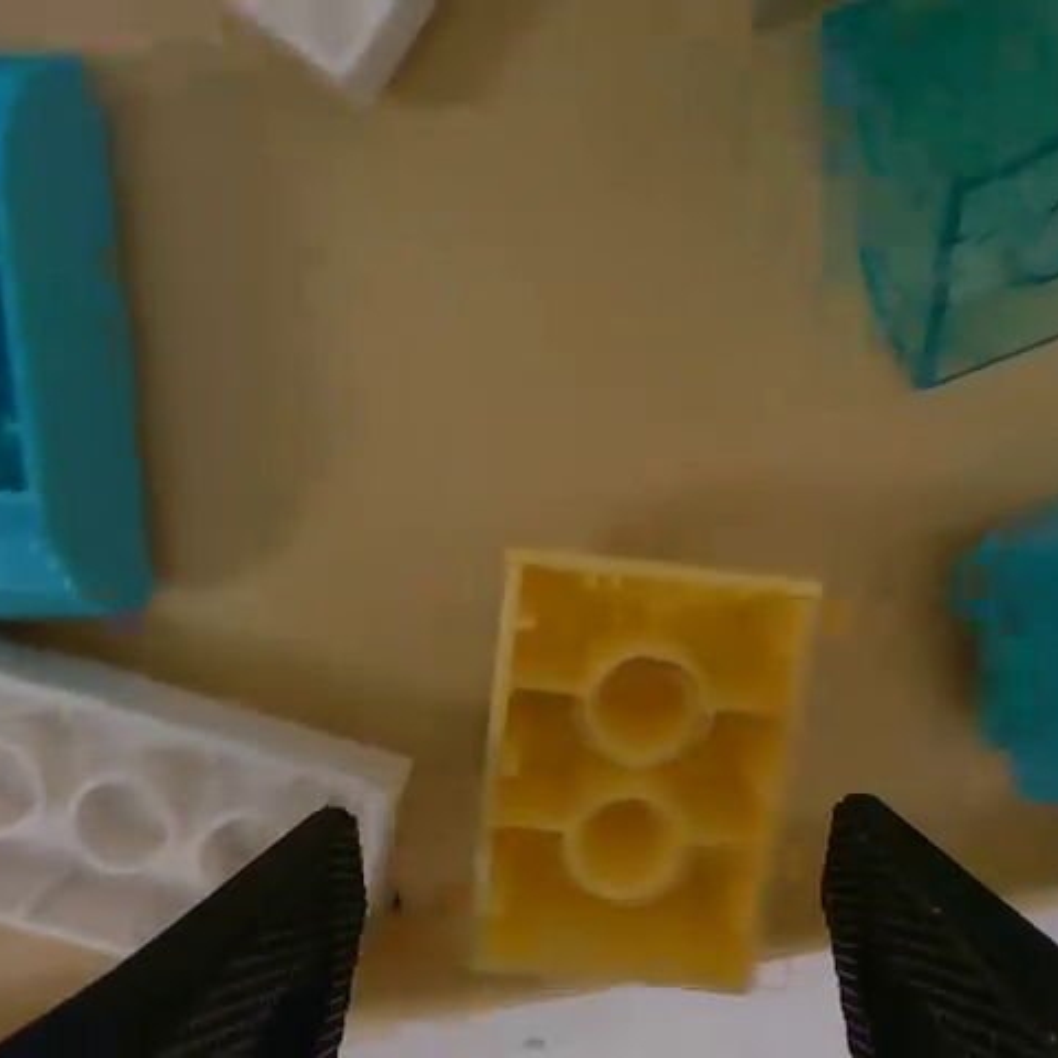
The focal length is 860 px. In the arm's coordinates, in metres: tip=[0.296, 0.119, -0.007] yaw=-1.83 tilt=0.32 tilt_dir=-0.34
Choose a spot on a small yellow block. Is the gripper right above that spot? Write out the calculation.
Small yellow block: pixel (633, 827)
Going straight down, the gripper lands at: (598, 849)
Gap right in the picture ≈ 0.004 m
Gap up in the picture ≈ 0.004 m
Picture right, in the arm's axes = (cos(yaw), sin(yaw)) = (cos(-1.83), sin(-1.83)) = (-0.256, -0.967)
Picture up, in the arm's axes = (-sin(yaw), cos(yaw)) = (0.967, -0.256)
Move = gap right × picture right + gap up × picture up = 0.004 × (-0.256, -0.967) + 0.004 × (0.967, -0.256) = (0.003, -0.005) m
Goal = tip + move = (0.296, 0.119) + (0.003, -0.005) = (0.299, 0.114) m
Length of the move = √(0.003² + (-0.005)²) = 0.006 m
Lined up (within 0.02 m)? 0.006 < 0.02, so yes
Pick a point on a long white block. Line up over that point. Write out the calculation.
Long white block: pixel (113, 823)
Going straight down, the gripper lands at: (598, 849)
Gap right in the picture ≈ -0.061 m
Gap up in the picture ≈ -0.004 m
Picture right, in the arm's axes = (cos(yaw), sin(yaw)) = (cos(-1.83), sin(-1.83)) = (-0.256, -0.967)
Picture up, in the arm's axes = (-sin(yaw), cos(yaw)) = (0.967, -0.256)
Move = gap right × picture right + gap up × picture up = -0.061 × (-0.256, -0.967) + (-0.004) × (0.967, -0.256) = (0.012, 0.060) m
Goal = tip + move = (0.296, 0.119) + (0.012, 0.060) = (0.308, 0.179) m
Length of the move = √(0.012² + 0.060²) = 0.061 m
Lined up to begin with (within 0.02 m)? 0.061 ≥ 0.02, so no
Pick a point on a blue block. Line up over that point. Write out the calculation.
Blue block: pixel (82, 373)
Going straight down, the gripper lands at: (598, 849)
Gap right in the picture ≈ -0.057 m
Gap up in the picture ≈ 0.052 m
Picture right, in the arm's axes = (cos(yaw), sin(yaw)) = (cos(-1.83), sin(-1.83)) = (-0.256, -0.967)
Picture up, in the arm's axes = (-sin(yaw), cos(yaw)) = (0.967, -0.256)
Move = gap right × picture right + gap up × picture up = -0.057 × (-0.256, -0.967) + 0.052 × (0.967, -0.256) = (0.065, 0.042) m
Goal = tip + move = (0.296, 0.119) + (0.065, 0.042) = (0.361, 0.161) m
Length of the move = √(0.065² + 0.042²) = 0.077 m
Lined up to begin with (within 0.02 m)? 0.077 ≥ 0.02, so no
